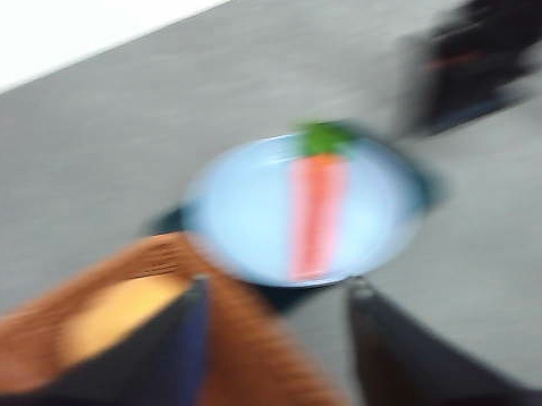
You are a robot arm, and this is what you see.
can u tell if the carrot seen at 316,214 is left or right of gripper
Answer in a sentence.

To reach the carrot seen at 316,214, the hand has to go right.

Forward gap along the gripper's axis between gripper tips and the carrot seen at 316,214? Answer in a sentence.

In the gripper's forward direction, the gap from the tips to the carrot seen at 316,214 measures 0.352 m.

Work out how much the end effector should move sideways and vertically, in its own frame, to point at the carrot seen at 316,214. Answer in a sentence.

To line the gripper up with the carrot seen at 316,214 in its own frame, it should move 0.039 m right and 0.129 m down.

